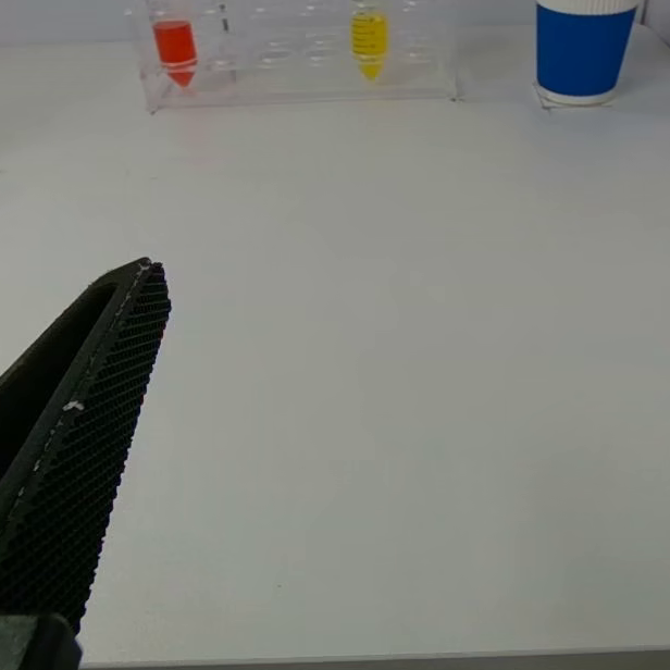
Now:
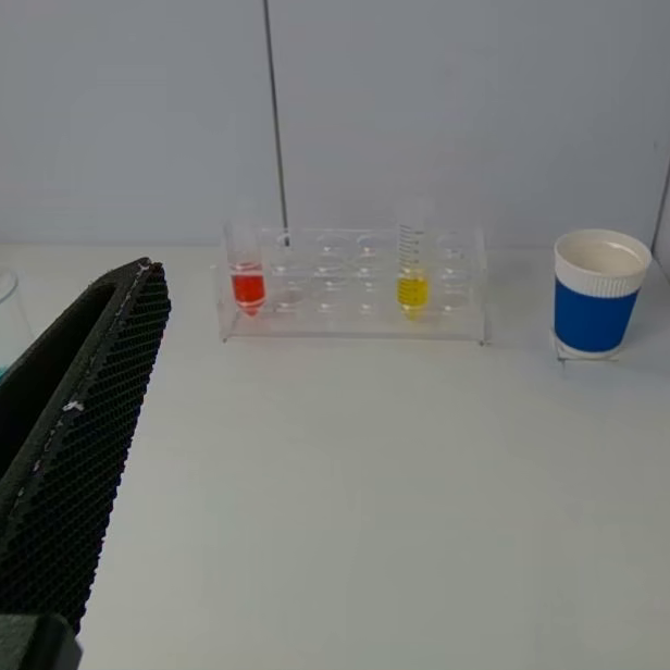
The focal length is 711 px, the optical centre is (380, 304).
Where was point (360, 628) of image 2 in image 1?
[316, 346]
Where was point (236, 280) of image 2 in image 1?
[159, 32]
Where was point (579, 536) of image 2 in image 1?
[579, 252]
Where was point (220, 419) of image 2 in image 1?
[145, 176]
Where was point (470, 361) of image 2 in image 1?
[441, 114]
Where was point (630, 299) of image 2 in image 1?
[626, 19]
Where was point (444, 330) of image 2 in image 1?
[409, 88]
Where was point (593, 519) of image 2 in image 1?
[595, 236]
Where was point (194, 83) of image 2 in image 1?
out of view
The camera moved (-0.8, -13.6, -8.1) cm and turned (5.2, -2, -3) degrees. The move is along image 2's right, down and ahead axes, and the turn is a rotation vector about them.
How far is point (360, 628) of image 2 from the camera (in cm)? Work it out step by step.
Same point in image 1: (316, 346)
Lens distortion: small
Without the rotation = (316, 346) rotated by (-5.2, 2, 3) degrees = (337, 408)
Disparity in y = 408 - 628 = -220 px
Pixels from centre = 408 - 304 = 104 px
Depth = (focal length × move down - pixels from centre × move ahead) / disparity = (711 × (-13.6) - 104 × (-8.1)) / (-220) = (-9669.6 - (-842.4)) / (-220) = -8827.2 / (-220) = 40.1 cm
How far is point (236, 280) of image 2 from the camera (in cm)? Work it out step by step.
Same point in image 1: (159, 32)
Lens distortion: small
Without the rotation = (159, 32) rotated by (-5.2, 2, 3) degrees = (204, 96)
Disparity in y = 96 - 280 = -184 px
Pixels from centre = 96 - 304 = -208 px
Depth = (focal length × move down - pixels from centre × move ahead) / disparity = (711 × (-13.6) - (-208) × (-8.1)) / (-184) = (-9669.6 - 1684.8) / (-184) = -11354.4 / (-184) = 61.7 cm
